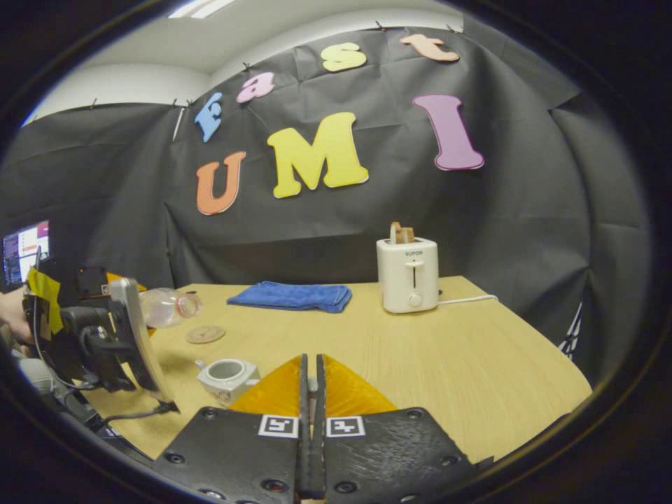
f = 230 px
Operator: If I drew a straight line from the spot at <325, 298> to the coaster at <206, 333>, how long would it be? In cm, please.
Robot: 30.1 cm
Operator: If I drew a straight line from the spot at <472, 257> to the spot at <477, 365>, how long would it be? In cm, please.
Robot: 45.9 cm
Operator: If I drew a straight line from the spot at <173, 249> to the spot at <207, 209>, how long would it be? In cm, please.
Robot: 38.3 cm
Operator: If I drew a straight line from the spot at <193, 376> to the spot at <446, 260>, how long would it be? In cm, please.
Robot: 71.2 cm
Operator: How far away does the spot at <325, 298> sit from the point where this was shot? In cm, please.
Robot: 54.5 cm
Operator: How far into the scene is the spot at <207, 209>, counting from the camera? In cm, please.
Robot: 90.1 cm
